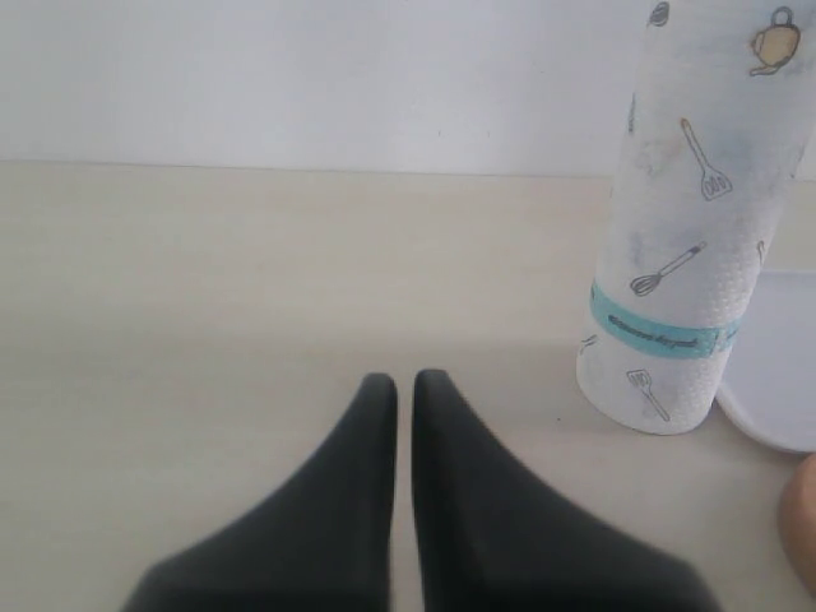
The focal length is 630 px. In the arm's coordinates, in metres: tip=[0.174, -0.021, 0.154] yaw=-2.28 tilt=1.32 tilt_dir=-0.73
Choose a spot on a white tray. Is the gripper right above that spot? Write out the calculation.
White tray: pixel (766, 394)
Spot straight below the gripper: below the picture
Error right in the picture: about 0.238 m
Error up in the picture: about 0.205 m
Picture right, in the arm's axes = (cos(yaw), sin(yaw)) = (cos(-2.28), sin(-2.28)) = (-0.651, -0.759)
Picture up, in the arm's axes = (-sin(yaw), cos(yaw)) = (0.759, -0.651)
Move = error right * picture right + error up * picture up = 0.238 * (-0.651, -0.759) + 0.205 * (0.759, -0.651) = (0.001, -0.314) m
New position = tip + move = (0.174, -0.021) + (0.001, -0.314) = (0.175, -0.335) m
Length of the move = sqrt(0.001^2 + (-0.314)^2) = 0.314 m
Lined up (within 0.02 m)? 0.314 >= 0.02, so no
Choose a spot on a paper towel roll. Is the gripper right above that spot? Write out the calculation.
Paper towel roll: pixel (723, 101)
Spot straight below the gripper: below the picture
Error right in the picture: about 0.133 m
Error up in the picture: about 0.185 m
Picture right, in the arm's axes = (cos(yaw), sin(yaw)) = (cos(-2.28), sin(-2.28)) = (-0.651, -0.759)
Picture up, in the arm's axes = (-sin(yaw), cos(yaw)) = (0.759, -0.651)
Move = error right * picture right + error up * picture up = 0.133 * (-0.651, -0.759) + 0.185 * (0.759, -0.651) = (0.054, -0.221) m
New position = tip + move = (0.174, -0.021) + (0.054, -0.221) = (0.228, -0.242) m
Length of the move = sqrt(0.054^2 + (-0.221)^2) = 0.228 m
Lined up (within 0.02 m)? 0.228 >= 0.02, so no
